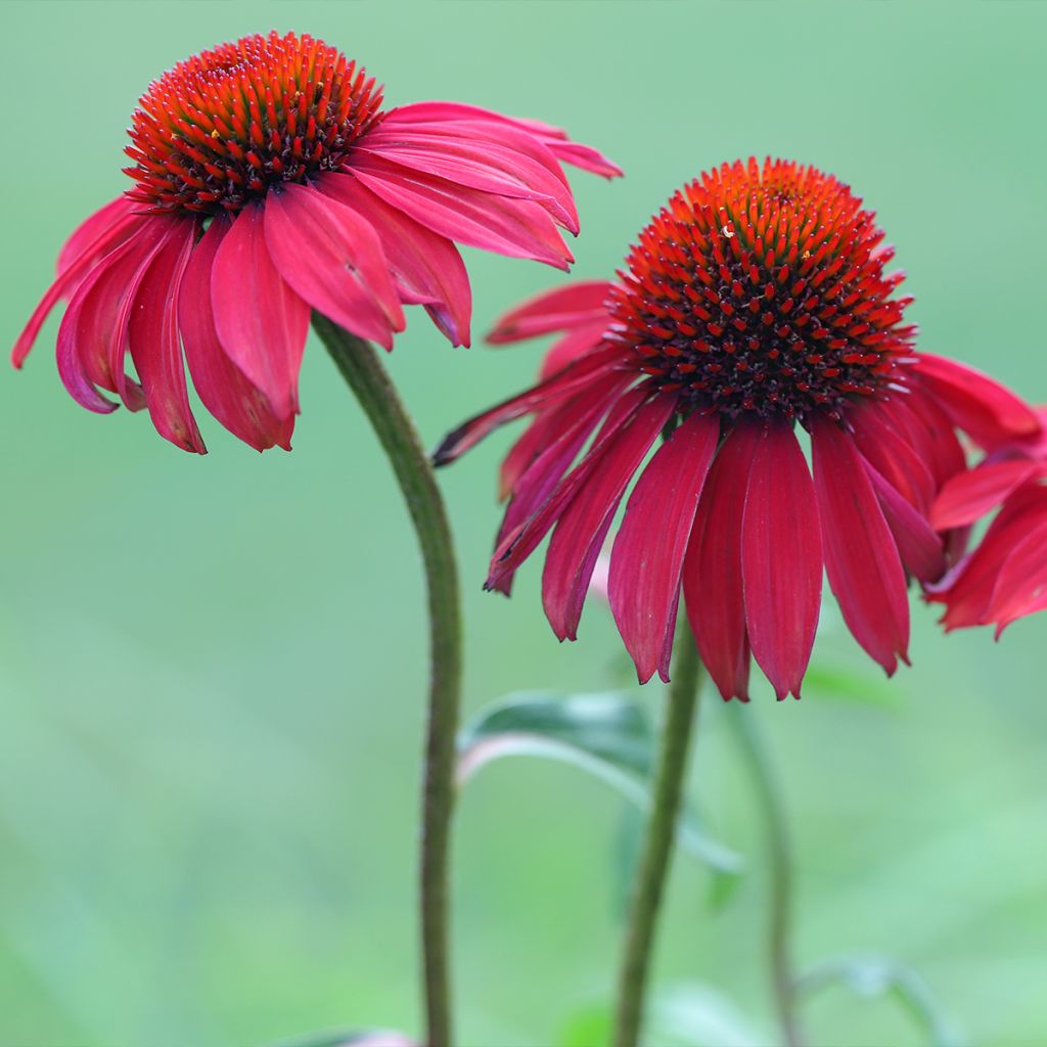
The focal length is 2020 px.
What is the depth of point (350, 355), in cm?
23.1
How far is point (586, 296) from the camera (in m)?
0.273
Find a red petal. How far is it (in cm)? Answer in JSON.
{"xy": [781, 558], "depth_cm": 22.6}
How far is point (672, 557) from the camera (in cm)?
22.3
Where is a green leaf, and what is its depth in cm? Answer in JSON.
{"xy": [583, 748], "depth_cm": 28.4}
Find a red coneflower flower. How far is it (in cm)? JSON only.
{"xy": [289, 229], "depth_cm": 21.9}
